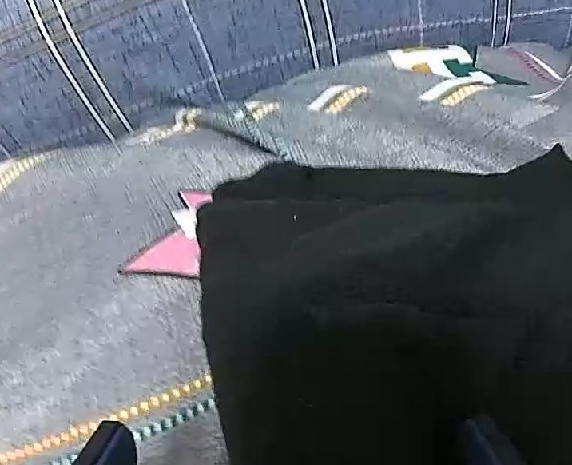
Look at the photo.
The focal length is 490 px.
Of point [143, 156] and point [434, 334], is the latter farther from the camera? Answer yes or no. No
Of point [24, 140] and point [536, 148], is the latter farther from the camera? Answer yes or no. No
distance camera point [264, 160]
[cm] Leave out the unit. 23.5
